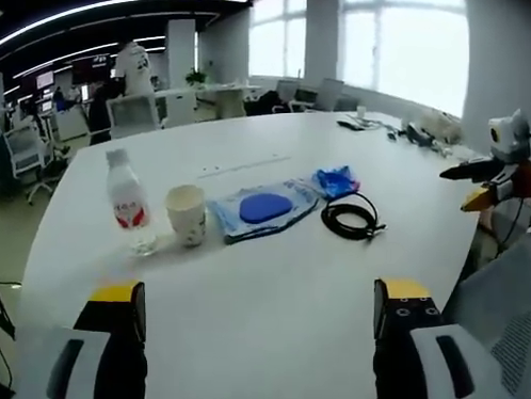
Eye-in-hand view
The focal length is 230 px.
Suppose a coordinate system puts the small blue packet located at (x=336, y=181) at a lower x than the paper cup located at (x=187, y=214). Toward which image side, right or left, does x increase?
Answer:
left
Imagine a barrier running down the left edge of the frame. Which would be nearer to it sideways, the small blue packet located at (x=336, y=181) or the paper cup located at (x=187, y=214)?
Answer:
the paper cup
